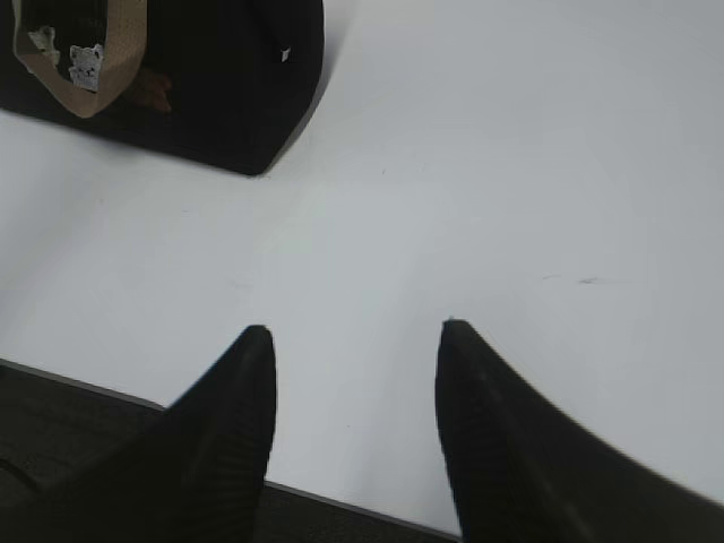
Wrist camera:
<question>does the gripper's pointing line pass within 5 centimeters of the black bag located at (216, 79)
(A) Yes
(B) No</question>
<answer>B</answer>
<question>How far ahead of your fingertips is the black bag located at (216, 79), counting only the way the gripper faces?
(A) 29.6 centimeters
(B) 19.1 centimeters</question>
<answer>A</answer>
